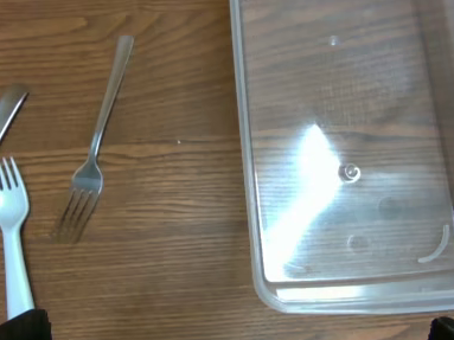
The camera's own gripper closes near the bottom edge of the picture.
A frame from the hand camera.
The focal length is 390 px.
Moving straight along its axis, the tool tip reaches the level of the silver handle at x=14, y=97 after 0.249 m.
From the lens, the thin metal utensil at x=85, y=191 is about 0.304 m away.
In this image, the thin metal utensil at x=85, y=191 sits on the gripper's left.
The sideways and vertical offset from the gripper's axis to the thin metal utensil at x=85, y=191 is 0.122 m to the left and 0.060 m down.
